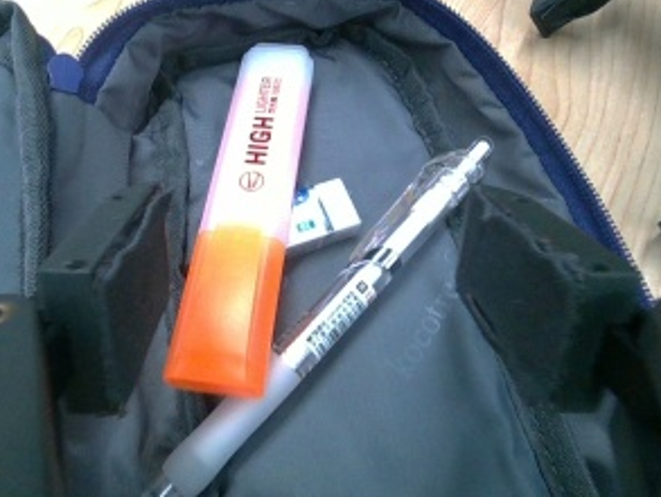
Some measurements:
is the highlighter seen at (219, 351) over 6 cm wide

No

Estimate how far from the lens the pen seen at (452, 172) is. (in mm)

Approx. 152 mm

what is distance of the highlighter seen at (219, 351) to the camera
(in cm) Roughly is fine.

Approx. 12 cm

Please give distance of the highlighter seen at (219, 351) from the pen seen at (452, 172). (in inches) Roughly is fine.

Approx. 4 in

